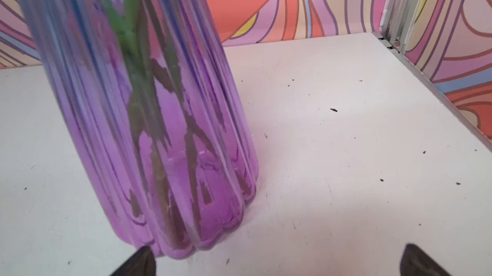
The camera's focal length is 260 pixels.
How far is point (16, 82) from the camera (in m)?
0.330
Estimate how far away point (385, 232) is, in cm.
18.7
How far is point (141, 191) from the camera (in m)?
0.139
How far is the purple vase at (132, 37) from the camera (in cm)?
10.8
